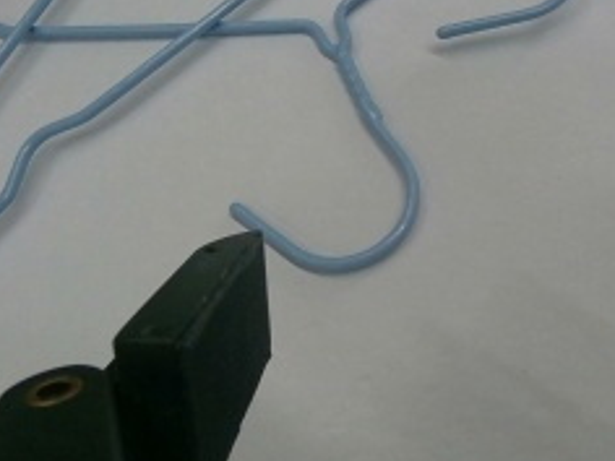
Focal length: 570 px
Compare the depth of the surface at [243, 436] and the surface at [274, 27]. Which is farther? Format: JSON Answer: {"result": "surface at [274, 27]"}
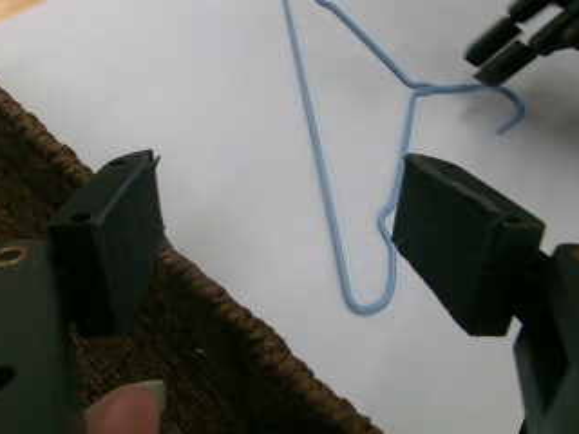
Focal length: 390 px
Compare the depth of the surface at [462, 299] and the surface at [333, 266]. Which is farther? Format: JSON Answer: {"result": "surface at [333, 266]"}
